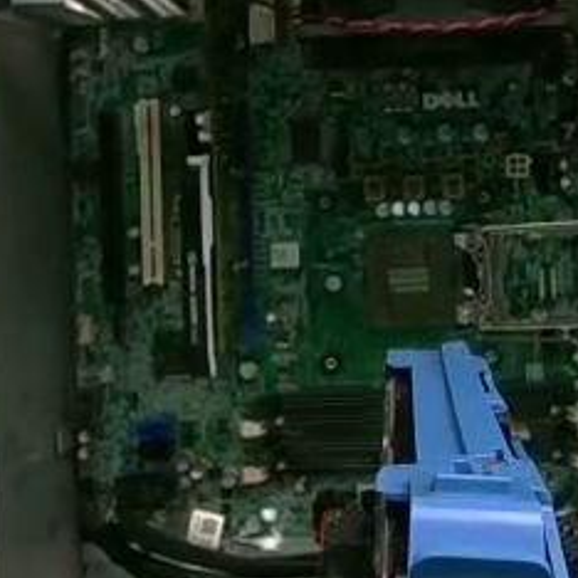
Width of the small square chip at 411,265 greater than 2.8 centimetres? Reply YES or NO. YES
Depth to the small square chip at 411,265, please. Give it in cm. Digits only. 45.5
